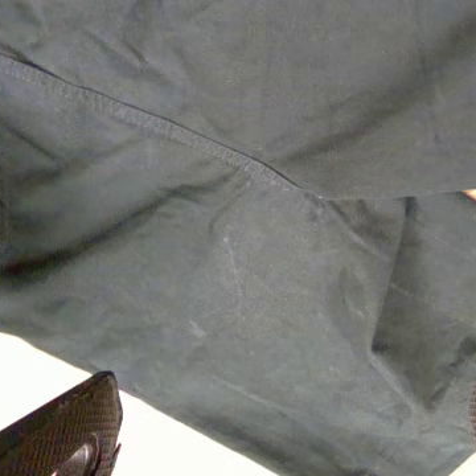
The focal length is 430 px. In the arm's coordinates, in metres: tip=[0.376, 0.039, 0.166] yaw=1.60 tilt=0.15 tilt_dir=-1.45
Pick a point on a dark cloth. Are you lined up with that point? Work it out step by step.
Dark cloth: pixel (183, 167)
Spot straight below the gripper: (349, 169)
Offset right in the image ≈ -0.103 m
Offset up in the image ≈ -0.003 m
Image right, in the arm's axes = (cos(yaw), sin(yaw)) = (cos(1.60), sin(1.60)) = (-0.029, 1.000)
Image up, in the arm's axes = (-sin(yaw), cos(yaw)) = (-1.000, -0.029)
Move = offset right * image right + offset up * image up = -0.103 * (-0.029, 1.000) + (-0.003) * (-1.000, -0.029) = (0.006, -0.103) m
Target = tip + move = (0.376, 0.039) + (0.006, -0.103) = (0.382, -0.064) m
Length of the move = sqrt(0.006^2 + (-0.103)^2) = 0.103 m
Lined up (within 0.02 m)? 0.103 >= 0.02, so no
